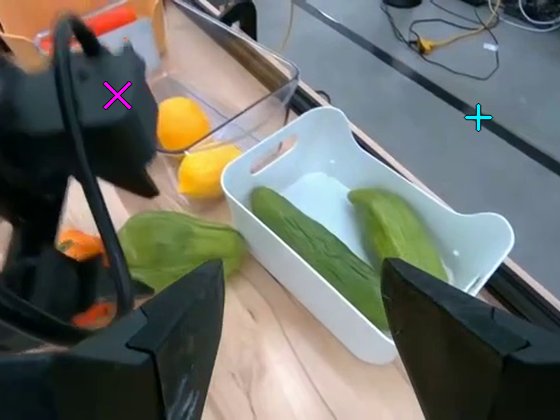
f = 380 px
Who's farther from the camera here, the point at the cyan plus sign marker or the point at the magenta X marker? It would be the point at the cyan plus sign marker.
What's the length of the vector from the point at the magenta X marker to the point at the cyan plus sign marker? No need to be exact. Around 2.0 meters.
